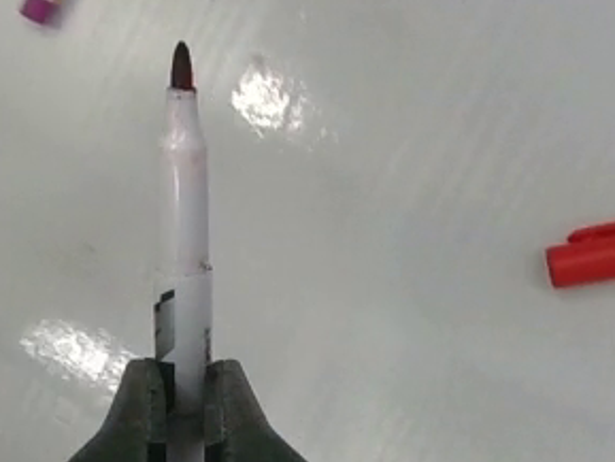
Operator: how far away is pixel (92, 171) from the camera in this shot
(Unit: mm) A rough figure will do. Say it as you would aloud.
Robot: Two hundred fifty-two millimetres.
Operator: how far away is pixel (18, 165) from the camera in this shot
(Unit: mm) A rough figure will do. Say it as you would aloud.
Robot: Two hundred fifty-seven millimetres.
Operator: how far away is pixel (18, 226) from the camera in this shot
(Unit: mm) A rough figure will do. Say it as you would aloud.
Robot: Two hundred fifty-eight millimetres.
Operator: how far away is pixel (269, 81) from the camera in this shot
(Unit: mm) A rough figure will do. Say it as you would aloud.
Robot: Two hundred forty millimetres.
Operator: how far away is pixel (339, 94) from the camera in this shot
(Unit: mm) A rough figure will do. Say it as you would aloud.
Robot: Two hundred thirty-six millimetres.
